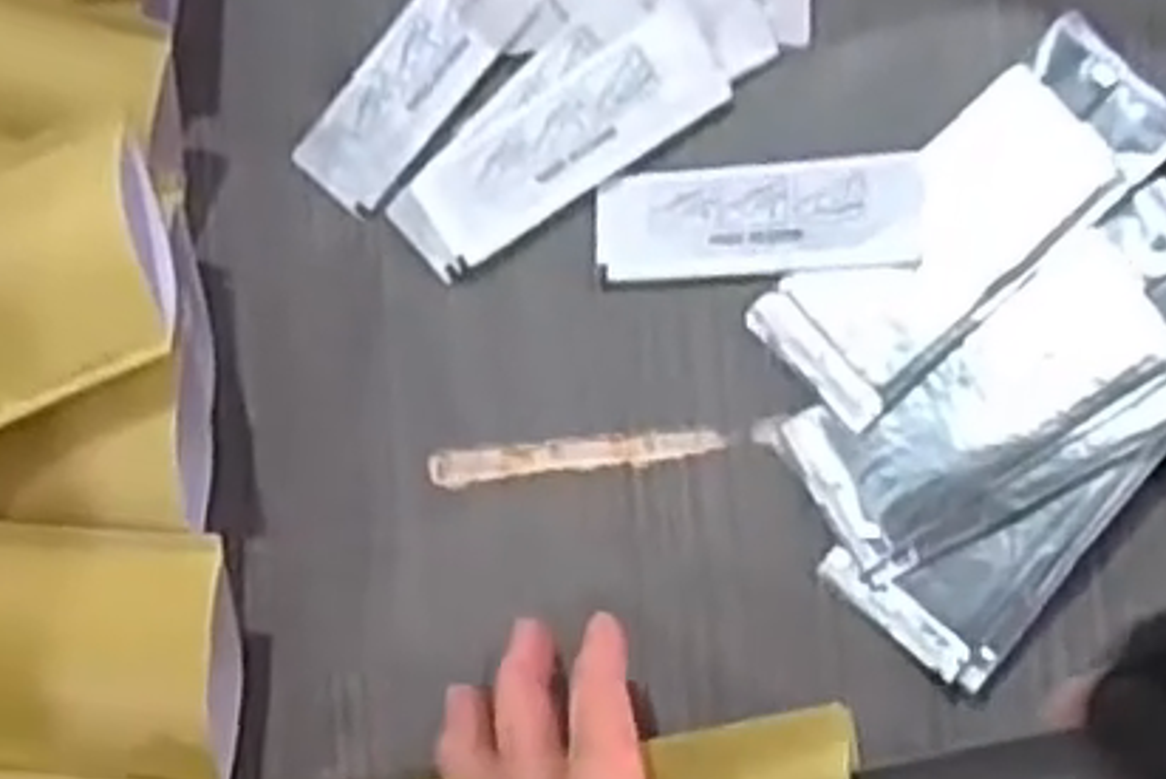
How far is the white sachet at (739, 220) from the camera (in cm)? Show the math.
Endpoints: (594, 232), (924, 207)
Physical size ≈ 9.3 cm
Size in the image = √((924 - 594)² + (232 - 207)²) = 331 px
Focal length ≈ 1580 px
Distance from the camera = focal length · physical size / size in the image = 1580 · 9.3 / 331 = 44.4 cm
